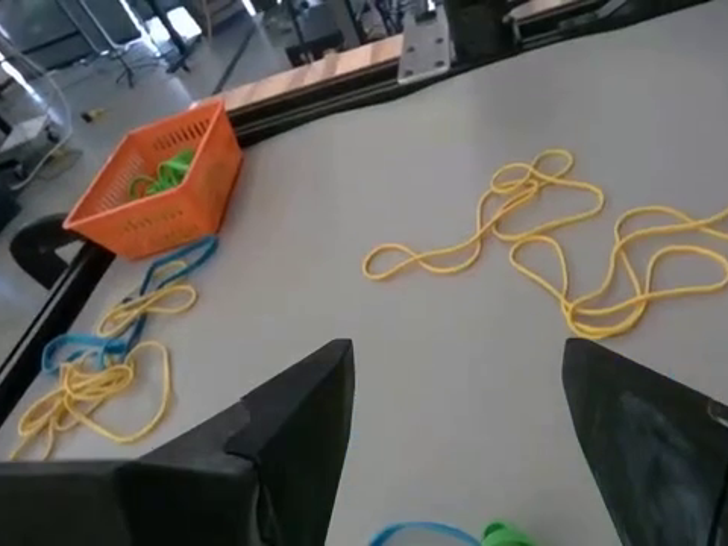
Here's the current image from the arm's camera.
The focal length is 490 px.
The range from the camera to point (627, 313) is 22.8 cm.
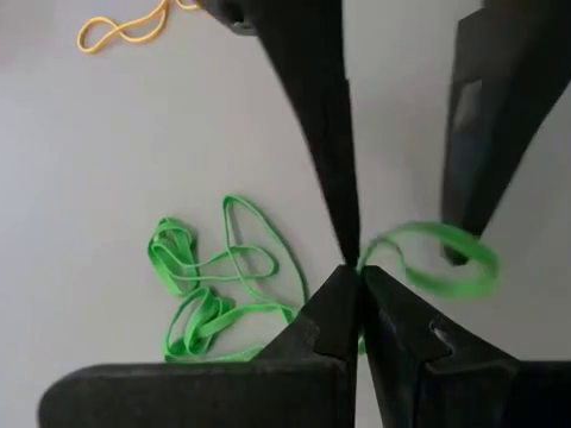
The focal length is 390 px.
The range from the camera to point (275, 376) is 3.5 cm.
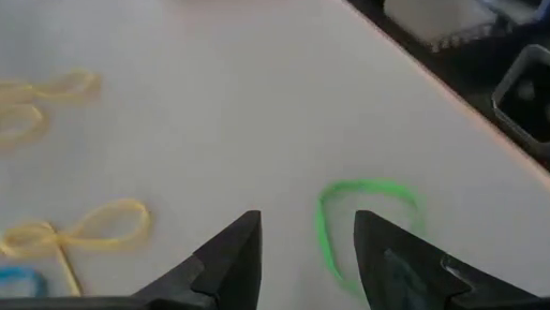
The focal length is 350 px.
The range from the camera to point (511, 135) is 20.5 cm.
